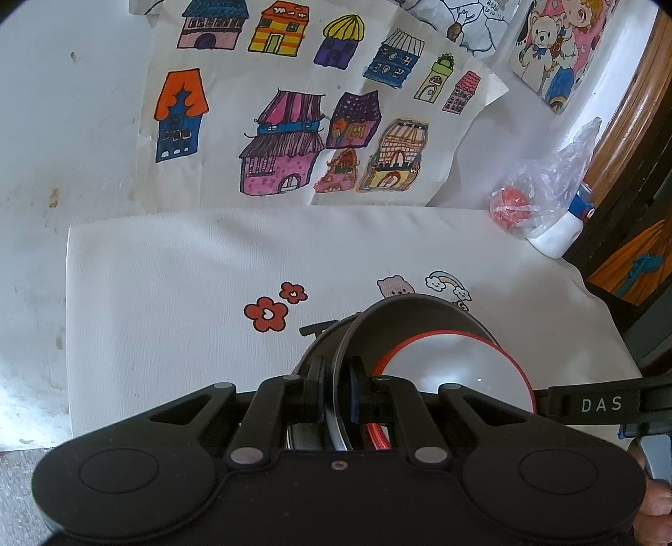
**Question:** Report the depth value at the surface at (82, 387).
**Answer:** 13.7 centimetres

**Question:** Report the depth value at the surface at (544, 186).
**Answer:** 40.5 centimetres

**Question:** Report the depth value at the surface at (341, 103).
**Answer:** 25.2 centimetres

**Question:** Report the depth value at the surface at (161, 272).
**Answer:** 21.1 centimetres

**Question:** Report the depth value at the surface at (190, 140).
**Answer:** 21.6 centimetres

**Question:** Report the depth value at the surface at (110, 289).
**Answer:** 18.4 centimetres

